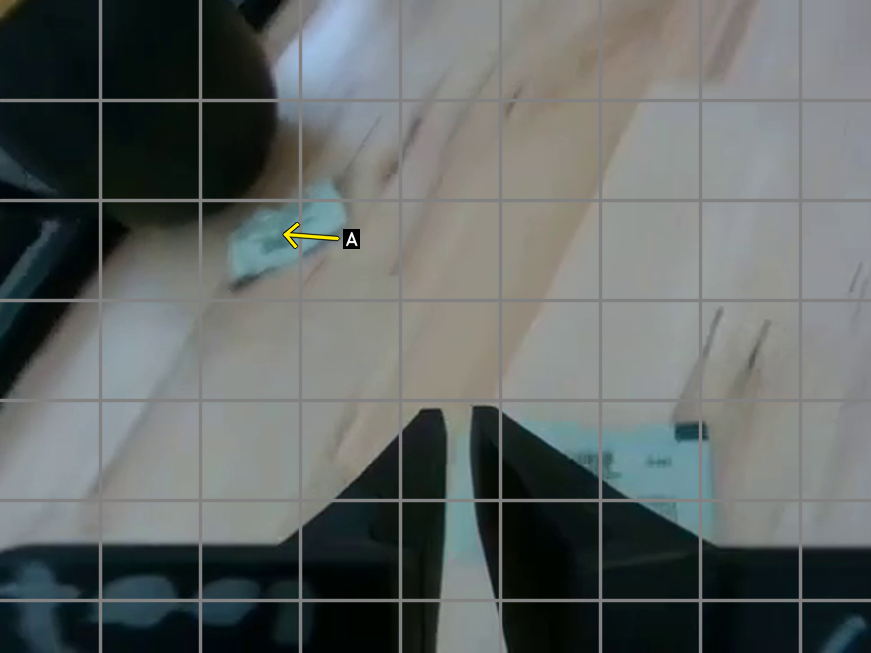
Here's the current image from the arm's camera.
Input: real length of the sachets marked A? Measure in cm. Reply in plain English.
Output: Taking its longest dimension, the sachets marked A measures about 5.1 cm.
